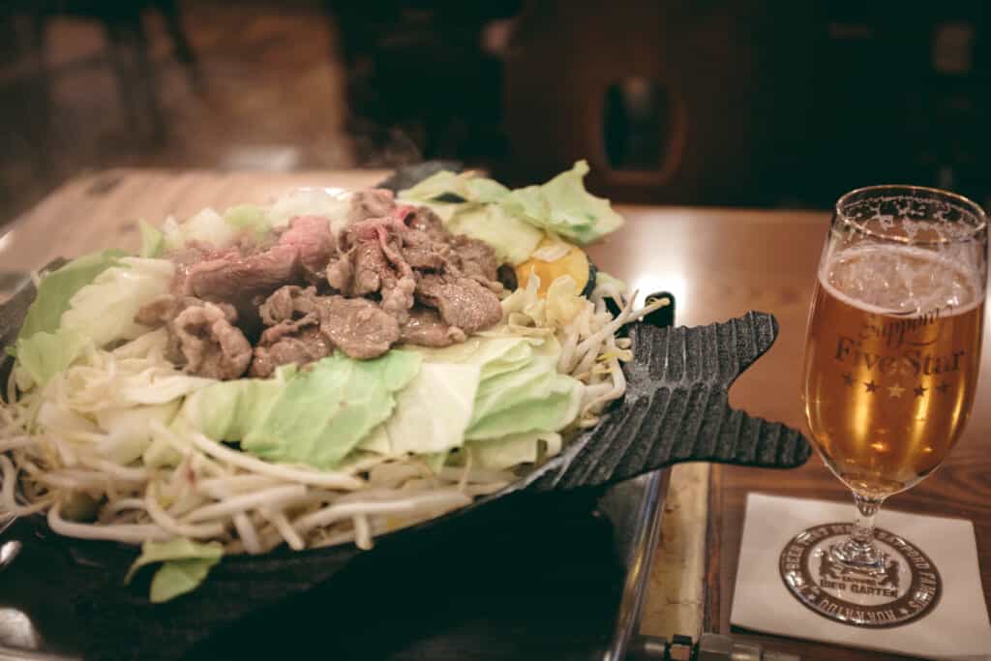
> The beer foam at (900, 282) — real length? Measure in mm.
Maybe 68 millimetres.
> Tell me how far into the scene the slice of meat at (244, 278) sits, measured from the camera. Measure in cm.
Its depth is about 62.5 centimetres.
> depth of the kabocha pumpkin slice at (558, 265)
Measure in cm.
Around 68.6 centimetres.
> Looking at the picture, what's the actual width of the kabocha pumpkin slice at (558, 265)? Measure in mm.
About 38 millimetres across.
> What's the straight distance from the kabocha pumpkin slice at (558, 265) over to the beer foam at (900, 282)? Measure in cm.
That's roughly 17.9 centimetres.
